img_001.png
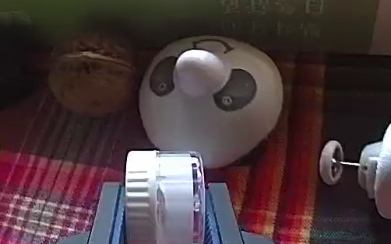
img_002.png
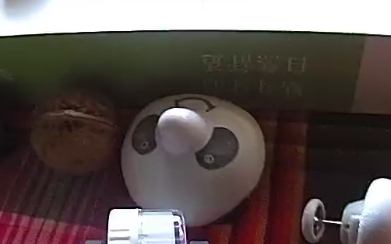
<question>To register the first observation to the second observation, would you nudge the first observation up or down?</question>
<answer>down</answer>
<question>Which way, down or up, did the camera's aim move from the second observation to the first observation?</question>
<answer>down</answer>
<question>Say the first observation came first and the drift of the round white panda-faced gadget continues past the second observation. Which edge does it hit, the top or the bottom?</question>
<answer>the bottom</answer>
